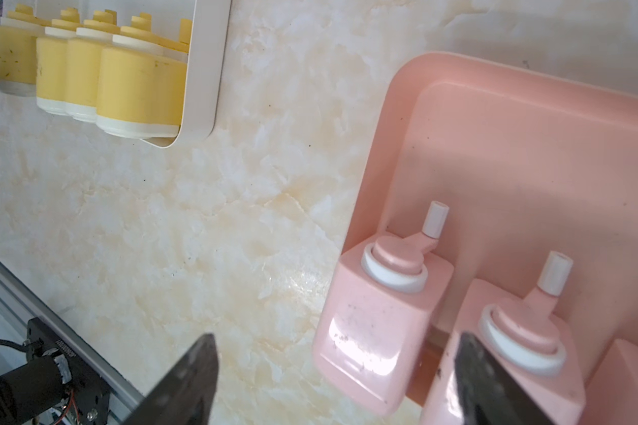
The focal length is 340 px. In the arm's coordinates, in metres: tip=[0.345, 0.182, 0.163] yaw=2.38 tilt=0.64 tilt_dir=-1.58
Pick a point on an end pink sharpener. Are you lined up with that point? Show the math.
End pink sharpener: at (389, 285)
Going straight down, the gripper lands at: (415, 271)
Offset right in the image ≈ -0.011 m
Offset up in the image ≈ -0.006 m
Image right, in the arm's axes = (cos(yaw), sin(yaw)) = (cos(2.38), sin(2.38)) = (-0.724, 0.690)
Image up, in the arm's axes = (-sin(yaw), cos(yaw)) = (-0.690, -0.724)
Move = offset right × image right + offset up × image up = -0.011 × (-0.724, 0.690) + (-0.006) × (-0.690, -0.724) = (0.012, -0.003) m
New position = tip + move = (0.345, 0.182) + (0.012, -0.003) = (0.357, 0.179) m
Distance to move = √(0.012² + (-0.003)²) = 0.012 m
Lined up (within 0.02 m)? 0.012 < 0.02, so yes
